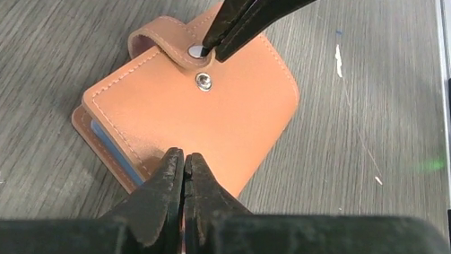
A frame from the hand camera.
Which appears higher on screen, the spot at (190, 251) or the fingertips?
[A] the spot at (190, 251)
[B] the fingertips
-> B
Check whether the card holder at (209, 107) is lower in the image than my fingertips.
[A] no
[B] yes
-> A
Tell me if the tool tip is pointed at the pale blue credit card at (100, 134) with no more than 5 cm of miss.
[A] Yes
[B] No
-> A
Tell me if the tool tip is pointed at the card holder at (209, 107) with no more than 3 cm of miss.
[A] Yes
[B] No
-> A
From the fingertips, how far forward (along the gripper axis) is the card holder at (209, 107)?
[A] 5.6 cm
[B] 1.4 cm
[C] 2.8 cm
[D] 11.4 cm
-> C
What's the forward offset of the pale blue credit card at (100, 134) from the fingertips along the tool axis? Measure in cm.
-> 0.6 cm
